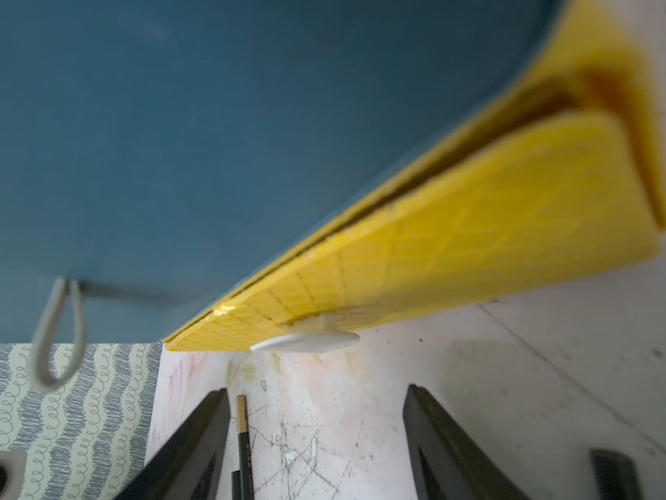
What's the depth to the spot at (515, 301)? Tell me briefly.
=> Roughly 0.094 m.
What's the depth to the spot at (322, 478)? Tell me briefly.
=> Roughly 0.144 m.
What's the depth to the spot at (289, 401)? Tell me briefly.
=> Roughly 0.177 m.
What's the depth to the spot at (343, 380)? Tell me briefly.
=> Roughly 0.145 m.
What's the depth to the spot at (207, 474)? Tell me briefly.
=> Roughly 0.077 m.
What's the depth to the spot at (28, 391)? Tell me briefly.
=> Roughly 0.428 m.
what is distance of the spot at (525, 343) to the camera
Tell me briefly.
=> Depth: 0.090 m.
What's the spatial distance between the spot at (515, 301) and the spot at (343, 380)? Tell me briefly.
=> Just about 0.087 m.
